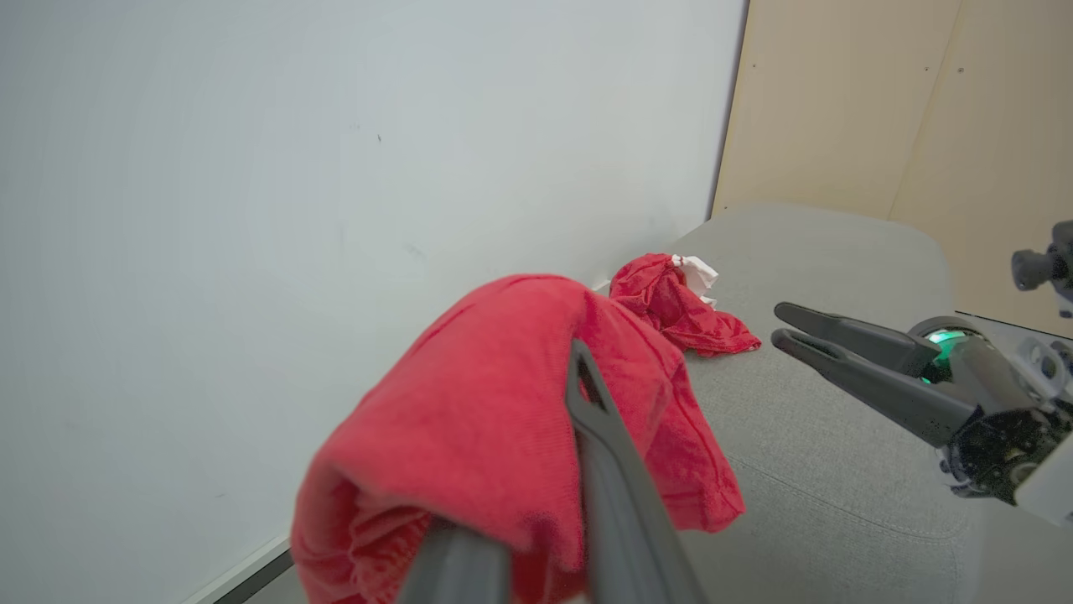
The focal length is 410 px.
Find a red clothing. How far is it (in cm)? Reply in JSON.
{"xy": [706, 330], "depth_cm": 50.2}
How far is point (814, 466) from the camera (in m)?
0.396
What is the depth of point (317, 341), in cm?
57.7
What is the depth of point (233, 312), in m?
0.483
